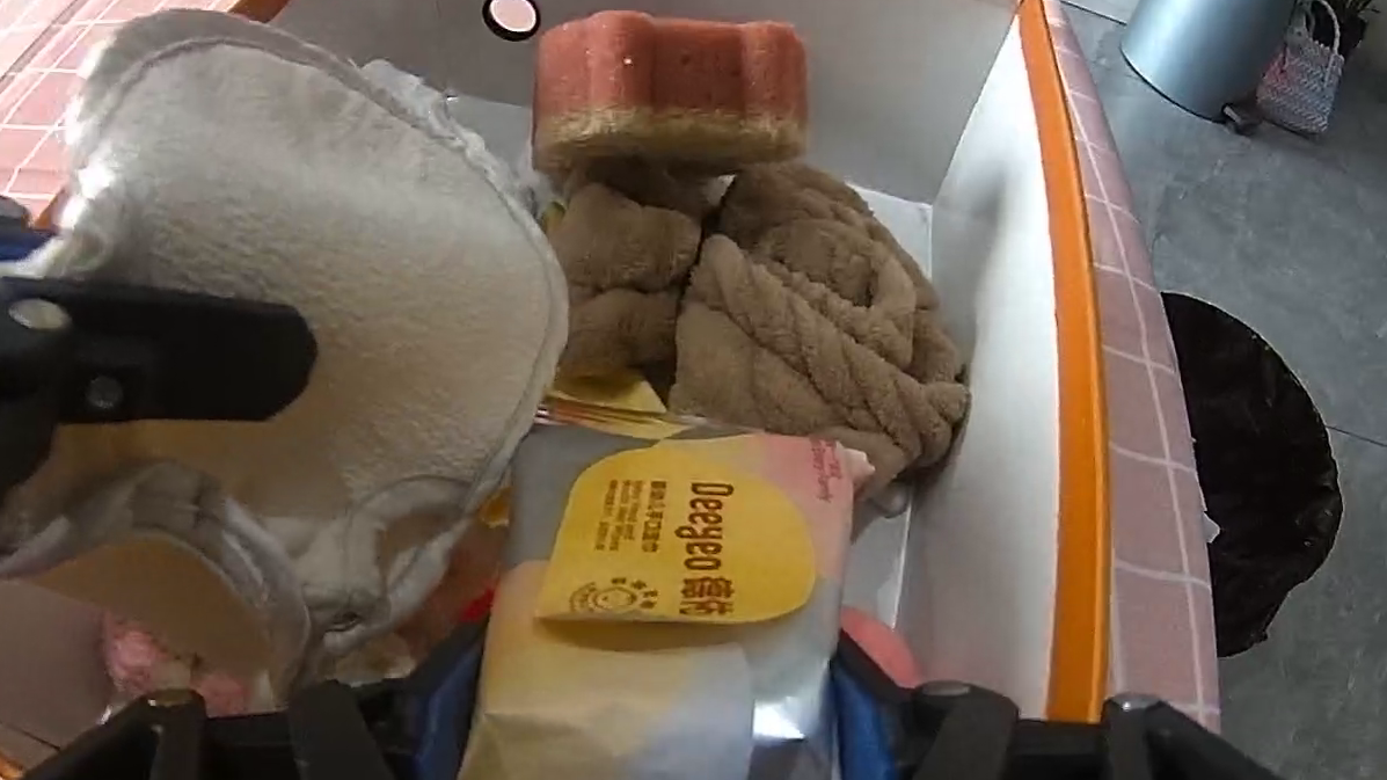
If someone subtracted the length of the grey bin seen at (1206, 27) from the length of the yellow-labelled soft pack seen at (666, 534) and got a positive number, did they make an error?
[A] yes
[B] no
A
In a left-to-right scan of the image, is the grey bin seen at (1206, 27) met after or before the midpoint?
[A] after
[B] before
A
To drag a selection box from the center of the pink sponge seen at (699, 94) to the center of the yellow-labelled soft pack seen at (666, 534) in top-origin pixel coordinates, would the y displacement be negative or positive?
[A] positive
[B] negative
A
Holding which one near the lens would still let the robot see more of the scene, the grey bin seen at (1206, 27) or the yellow-labelled soft pack seen at (666, 534)?
[A] the grey bin
[B] the yellow-labelled soft pack
B
